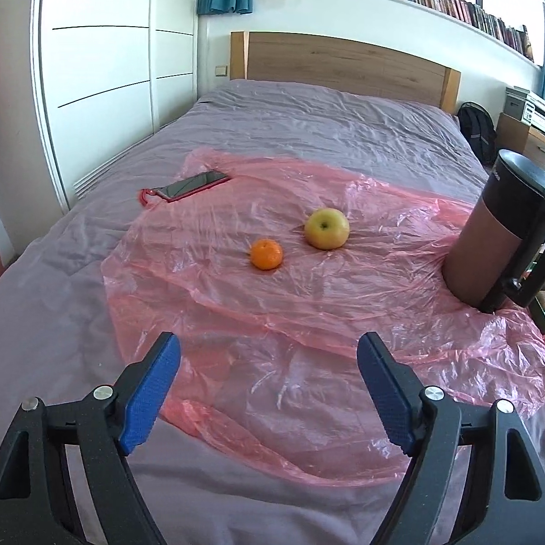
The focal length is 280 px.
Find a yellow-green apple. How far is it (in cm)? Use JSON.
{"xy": [327, 229], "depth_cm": 41.3}
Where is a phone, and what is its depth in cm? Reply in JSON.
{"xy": [192, 186], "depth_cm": 57.7}
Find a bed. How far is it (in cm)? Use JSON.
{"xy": [310, 120], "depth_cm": 106.5}
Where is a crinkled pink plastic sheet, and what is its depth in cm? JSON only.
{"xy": [264, 310], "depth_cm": 33.2}
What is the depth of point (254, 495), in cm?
16.8
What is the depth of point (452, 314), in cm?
31.8
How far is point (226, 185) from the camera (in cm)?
56.4
